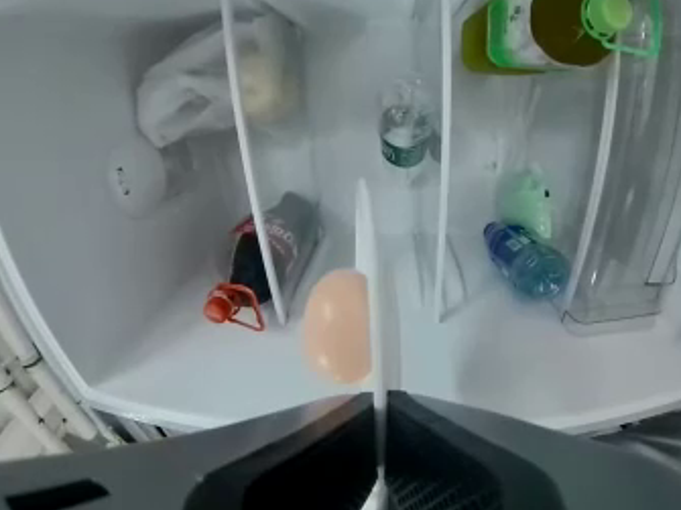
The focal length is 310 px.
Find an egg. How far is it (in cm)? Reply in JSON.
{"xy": [334, 328], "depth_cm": 14.0}
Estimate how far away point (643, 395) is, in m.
0.251
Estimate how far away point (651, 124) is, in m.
0.242
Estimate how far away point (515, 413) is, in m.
0.260
